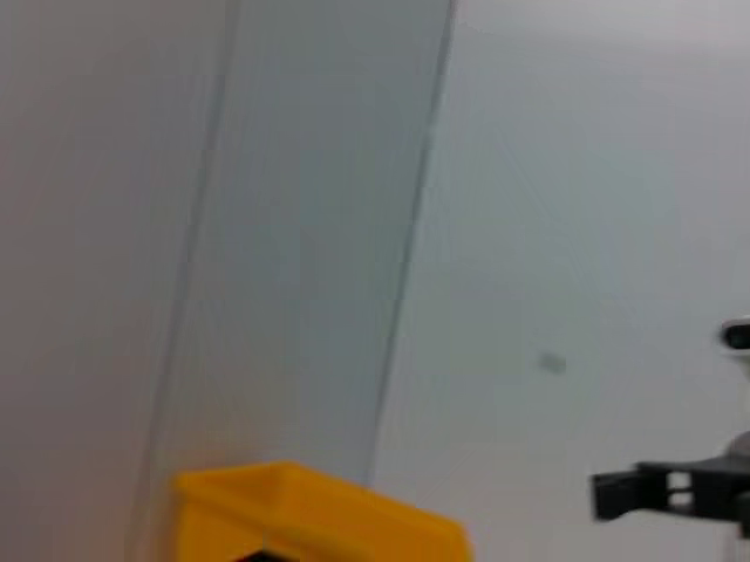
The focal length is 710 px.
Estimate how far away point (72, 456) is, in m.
0.467
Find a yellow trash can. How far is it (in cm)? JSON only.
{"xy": [240, 518], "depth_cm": 49.9}
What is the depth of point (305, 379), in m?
0.723
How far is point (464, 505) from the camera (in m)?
0.821
